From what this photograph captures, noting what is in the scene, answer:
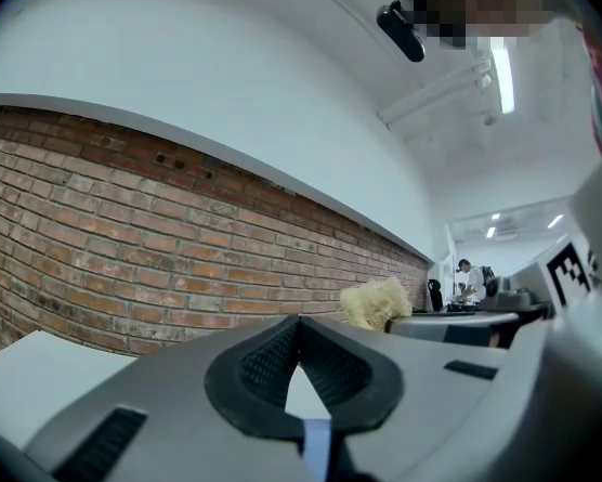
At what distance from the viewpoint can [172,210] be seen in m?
0.471

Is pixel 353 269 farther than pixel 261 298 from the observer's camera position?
Yes

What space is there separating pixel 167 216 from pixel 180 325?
1.228 ft

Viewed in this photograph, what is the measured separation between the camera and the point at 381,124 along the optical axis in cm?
149.1

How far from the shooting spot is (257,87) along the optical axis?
56.5cm

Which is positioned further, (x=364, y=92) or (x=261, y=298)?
(x=364, y=92)

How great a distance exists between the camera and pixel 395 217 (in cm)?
124.7

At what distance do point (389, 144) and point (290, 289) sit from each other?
5.796 ft

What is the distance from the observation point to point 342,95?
105.2 cm

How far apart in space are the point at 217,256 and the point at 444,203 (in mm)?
3528

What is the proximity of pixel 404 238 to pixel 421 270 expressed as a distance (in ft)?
3.961

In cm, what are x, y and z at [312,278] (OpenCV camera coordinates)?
(5.7, 19.0, 80.8)

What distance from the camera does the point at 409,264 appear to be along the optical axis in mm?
1744

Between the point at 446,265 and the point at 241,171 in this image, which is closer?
the point at 241,171

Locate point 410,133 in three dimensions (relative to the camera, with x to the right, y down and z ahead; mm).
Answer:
(1685, -1617, 1957)

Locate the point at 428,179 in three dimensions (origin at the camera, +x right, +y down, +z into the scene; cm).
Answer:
(250.2, -119.2, 264.6)

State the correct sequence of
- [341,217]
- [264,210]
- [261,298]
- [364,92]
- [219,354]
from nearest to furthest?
[219,354] → [261,298] → [264,210] → [341,217] → [364,92]

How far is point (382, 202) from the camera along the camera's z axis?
3.666ft

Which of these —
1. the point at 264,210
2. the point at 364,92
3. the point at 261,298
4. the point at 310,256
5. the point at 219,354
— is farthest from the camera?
the point at 364,92

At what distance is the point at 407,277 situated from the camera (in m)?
1.663

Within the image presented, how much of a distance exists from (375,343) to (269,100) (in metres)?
0.892

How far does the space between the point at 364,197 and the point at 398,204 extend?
2.074ft

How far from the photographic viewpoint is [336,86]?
1031 millimetres
